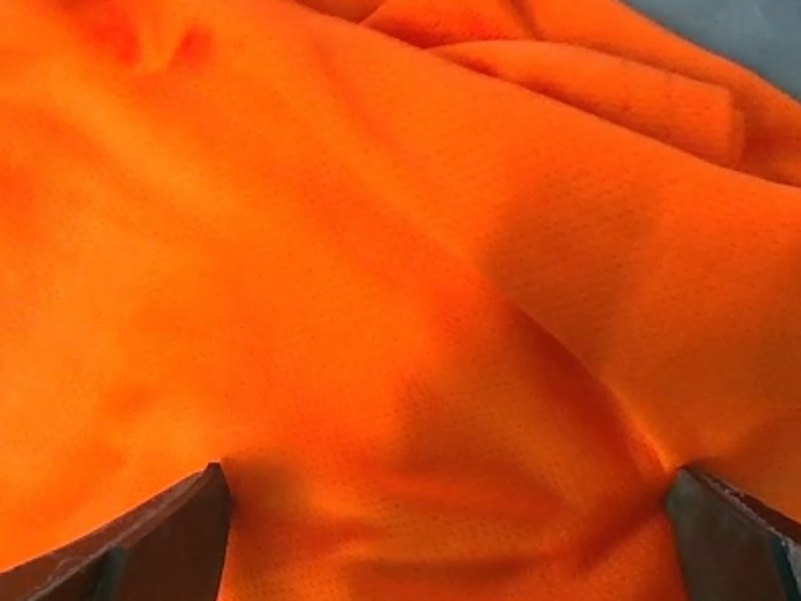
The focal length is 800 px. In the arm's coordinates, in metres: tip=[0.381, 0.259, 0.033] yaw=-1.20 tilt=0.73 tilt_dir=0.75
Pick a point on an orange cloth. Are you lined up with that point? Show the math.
Orange cloth: at (308, 186)
Spot straight below the gripper: (450, 492)
Gap right in the picture ≈ -0.027 m
Gap up in the picture ≈ 0.055 m
Picture right, in the arm's axes = (cos(yaw), sin(yaw)) = (cos(-1.20), sin(-1.20)) = (0.362, -0.932)
Picture up, in the arm's axes = (-sin(yaw), cos(yaw)) = (0.932, 0.362)
Move = gap right · picture right + gap up · picture up = -0.027 · (0.362, -0.932) + 0.055 · (0.932, 0.362) = (0.041, 0.045) m
New position = tip + move = (0.381, 0.259) + (0.041, 0.045) = (0.422, 0.304) m
Length of the move = √(0.041² + 0.045²) = 0.061 m
Lined up (within 0.02 m)? 0.061 ≥ 0.02, so no
